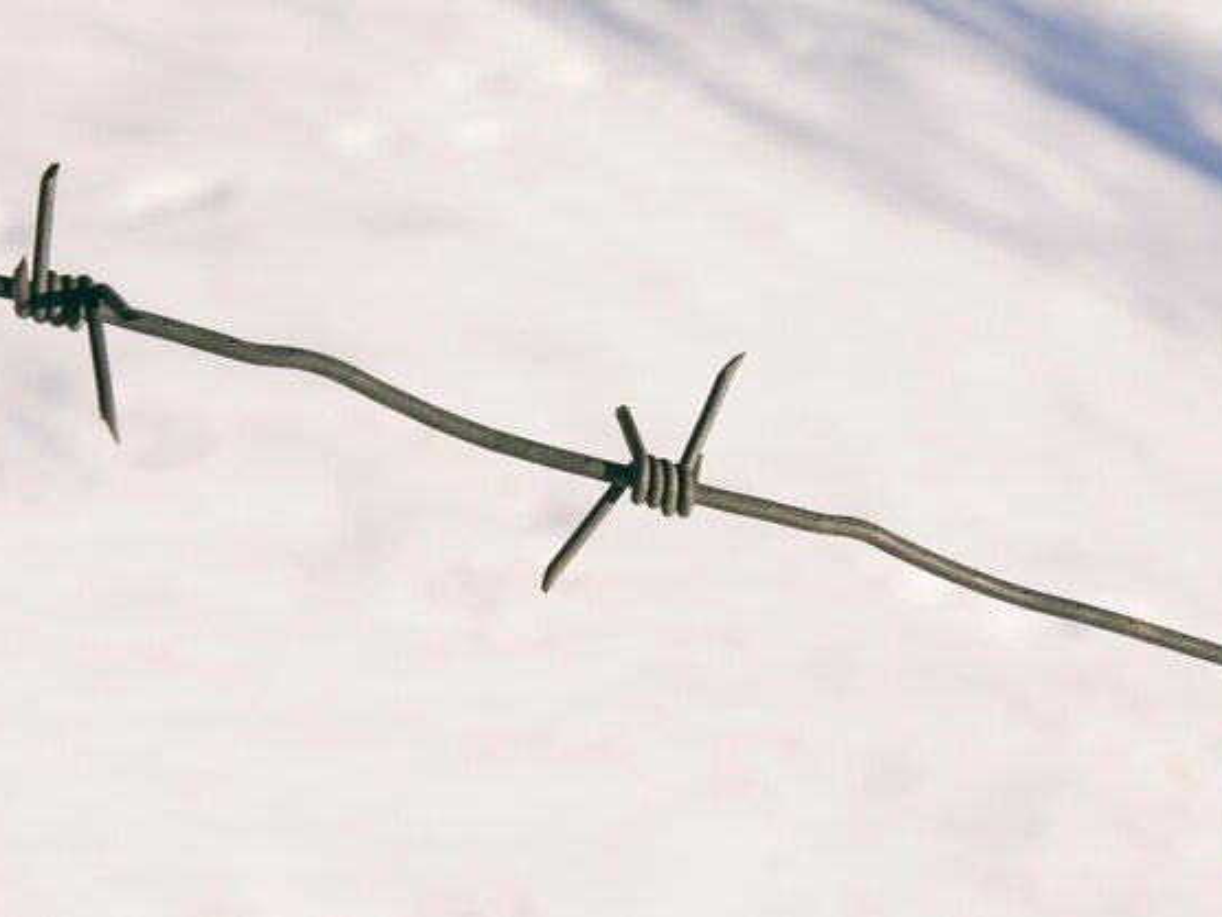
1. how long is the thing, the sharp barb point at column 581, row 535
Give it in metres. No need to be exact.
At full length, the sharp barb point at column 581, row 535 measures close to 0.02 m.
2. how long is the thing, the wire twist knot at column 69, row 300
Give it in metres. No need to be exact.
At full length, the wire twist knot at column 69, row 300 measures close to 0.04 m.
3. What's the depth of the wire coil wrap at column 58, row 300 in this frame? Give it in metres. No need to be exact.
From the viewpoint of this photo, the wire coil wrap at column 58, row 300 is 0.35 m away.
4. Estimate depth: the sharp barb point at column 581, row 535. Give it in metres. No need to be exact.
Measured from the camera, the sharp barb point at column 581, row 535 is 0.35 m away.
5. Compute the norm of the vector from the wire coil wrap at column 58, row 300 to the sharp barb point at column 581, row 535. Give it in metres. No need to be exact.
The sharp barb point at column 581, row 535 lies at a distance from the wire coil wrap at column 58, row 300 of about 0.08 m.
